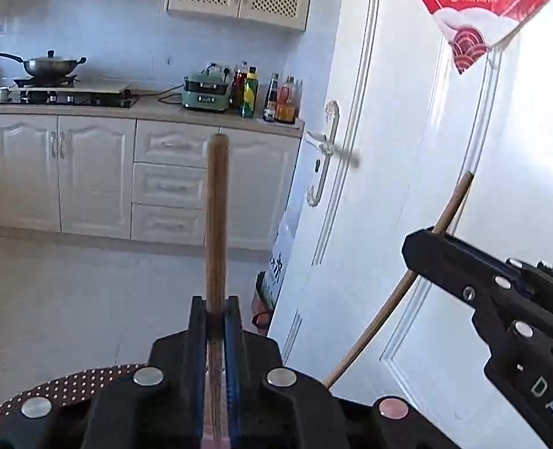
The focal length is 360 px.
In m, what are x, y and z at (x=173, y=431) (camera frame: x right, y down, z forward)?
(-0.020, 0.045, 0.066)

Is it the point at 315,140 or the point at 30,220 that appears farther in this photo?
the point at 30,220

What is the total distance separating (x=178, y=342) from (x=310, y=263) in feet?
2.60

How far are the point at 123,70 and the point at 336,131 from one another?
5.499ft

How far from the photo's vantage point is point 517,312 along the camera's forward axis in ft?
0.32

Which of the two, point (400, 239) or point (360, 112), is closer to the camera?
point (400, 239)

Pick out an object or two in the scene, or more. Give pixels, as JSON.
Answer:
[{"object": "wooden chopstick", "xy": [216, 220]}]

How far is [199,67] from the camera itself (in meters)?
2.00

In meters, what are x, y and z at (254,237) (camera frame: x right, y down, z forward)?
(-0.122, 0.069, 2.007)

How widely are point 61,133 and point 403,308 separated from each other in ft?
5.49

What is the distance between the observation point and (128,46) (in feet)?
5.98

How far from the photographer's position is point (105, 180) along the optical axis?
167.2 centimetres

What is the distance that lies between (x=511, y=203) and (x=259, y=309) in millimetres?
1194

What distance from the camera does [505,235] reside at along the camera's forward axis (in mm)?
399

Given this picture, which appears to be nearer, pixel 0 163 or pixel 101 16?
pixel 0 163

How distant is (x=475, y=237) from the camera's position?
0.45 m

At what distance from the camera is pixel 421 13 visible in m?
0.50

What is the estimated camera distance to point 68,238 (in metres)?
1.80
